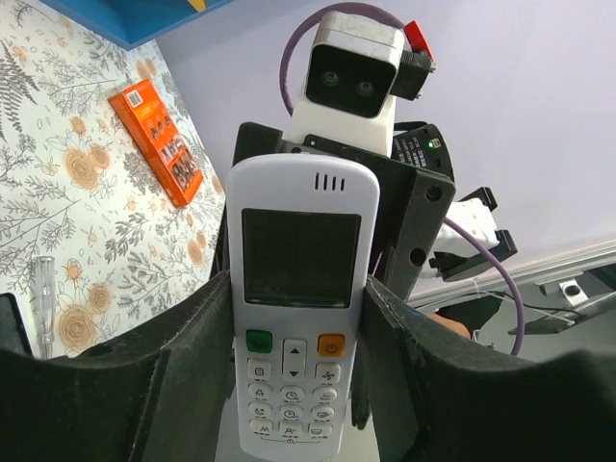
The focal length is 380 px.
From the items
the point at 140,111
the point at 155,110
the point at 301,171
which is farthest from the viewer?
the point at 155,110

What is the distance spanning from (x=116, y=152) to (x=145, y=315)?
0.679 ft

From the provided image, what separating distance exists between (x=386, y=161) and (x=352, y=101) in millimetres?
37

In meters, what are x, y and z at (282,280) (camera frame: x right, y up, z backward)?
(-0.006, -0.015, -0.123)

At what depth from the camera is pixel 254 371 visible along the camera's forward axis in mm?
140

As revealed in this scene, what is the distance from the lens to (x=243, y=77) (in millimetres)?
750

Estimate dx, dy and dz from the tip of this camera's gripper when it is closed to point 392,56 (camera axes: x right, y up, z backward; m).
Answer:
(0.043, 0.099, -0.022)

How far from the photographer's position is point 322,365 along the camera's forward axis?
13.9 cm

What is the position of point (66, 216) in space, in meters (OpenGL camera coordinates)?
(-0.227, 0.018, -0.363)

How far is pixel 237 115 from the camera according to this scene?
0.78 meters

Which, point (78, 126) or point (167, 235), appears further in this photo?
point (167, 235)

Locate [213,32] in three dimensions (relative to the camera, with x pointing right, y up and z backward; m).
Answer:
(-0.169, 0.392, -0.726)

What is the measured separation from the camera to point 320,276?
0.402ft

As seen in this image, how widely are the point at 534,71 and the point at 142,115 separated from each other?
709 millimetres

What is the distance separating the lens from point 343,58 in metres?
0.17

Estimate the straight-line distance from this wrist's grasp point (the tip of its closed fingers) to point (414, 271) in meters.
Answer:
0.07

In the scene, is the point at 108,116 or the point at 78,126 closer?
the point at 78,126

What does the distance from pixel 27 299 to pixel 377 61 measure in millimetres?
311

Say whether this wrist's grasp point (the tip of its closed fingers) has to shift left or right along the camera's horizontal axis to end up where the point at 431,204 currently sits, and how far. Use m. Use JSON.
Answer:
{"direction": "right", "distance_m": 0.066}

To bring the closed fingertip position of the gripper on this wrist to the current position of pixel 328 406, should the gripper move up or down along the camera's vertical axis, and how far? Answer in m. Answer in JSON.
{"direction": "down", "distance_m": 0.050}

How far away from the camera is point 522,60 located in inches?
27.89

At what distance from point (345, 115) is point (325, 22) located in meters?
0.05

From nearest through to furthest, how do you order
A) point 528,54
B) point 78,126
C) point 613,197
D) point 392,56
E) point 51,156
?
1. point 392,56
2. point 51,156
3. point 78,126
4. point 528,54
5. point 613,197

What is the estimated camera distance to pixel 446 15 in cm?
69.0

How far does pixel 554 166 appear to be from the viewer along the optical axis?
77.8cm

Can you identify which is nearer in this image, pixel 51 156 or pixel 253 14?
pixel 51 156

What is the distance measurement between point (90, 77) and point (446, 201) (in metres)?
0.47
